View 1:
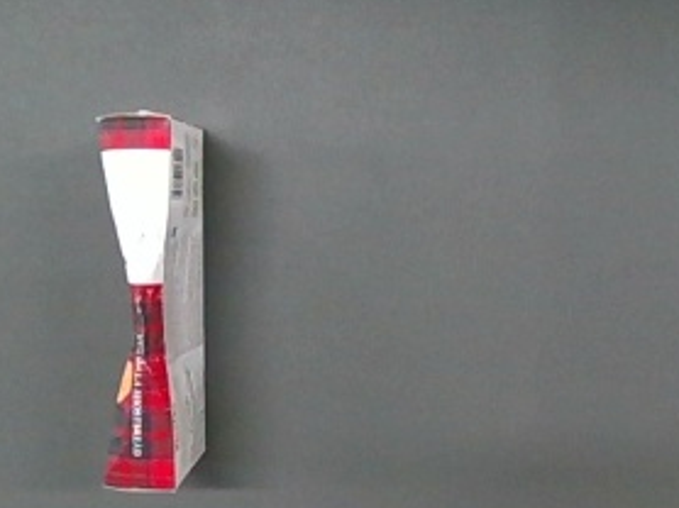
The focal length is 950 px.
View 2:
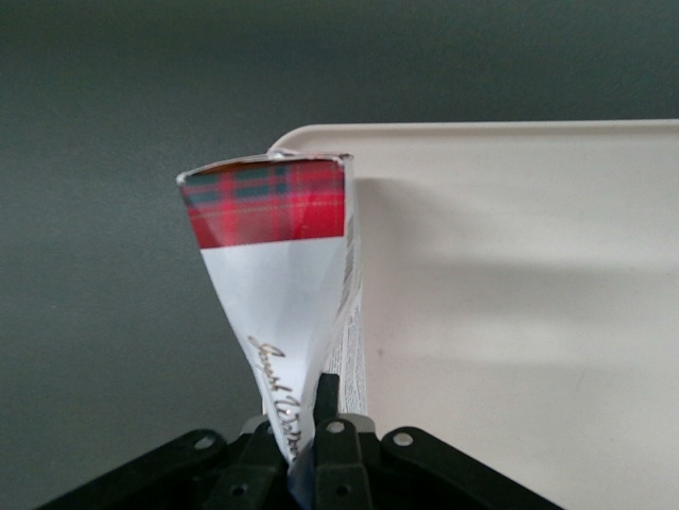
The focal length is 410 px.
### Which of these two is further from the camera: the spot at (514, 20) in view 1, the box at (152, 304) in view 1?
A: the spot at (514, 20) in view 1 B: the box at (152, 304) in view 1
A

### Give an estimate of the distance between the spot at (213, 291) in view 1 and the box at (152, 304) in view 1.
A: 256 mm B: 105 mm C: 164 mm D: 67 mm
B

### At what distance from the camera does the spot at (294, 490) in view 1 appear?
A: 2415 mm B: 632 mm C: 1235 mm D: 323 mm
B

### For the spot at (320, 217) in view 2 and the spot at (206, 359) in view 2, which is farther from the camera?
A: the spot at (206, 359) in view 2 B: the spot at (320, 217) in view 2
A

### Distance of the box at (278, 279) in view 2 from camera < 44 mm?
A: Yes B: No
B

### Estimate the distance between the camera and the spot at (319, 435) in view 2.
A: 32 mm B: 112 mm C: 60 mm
B

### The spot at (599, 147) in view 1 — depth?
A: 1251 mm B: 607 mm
B

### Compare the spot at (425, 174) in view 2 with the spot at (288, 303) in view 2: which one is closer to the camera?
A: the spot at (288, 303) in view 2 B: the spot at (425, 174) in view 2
A

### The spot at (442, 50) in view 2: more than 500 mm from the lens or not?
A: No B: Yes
A

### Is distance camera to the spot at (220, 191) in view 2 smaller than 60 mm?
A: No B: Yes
A

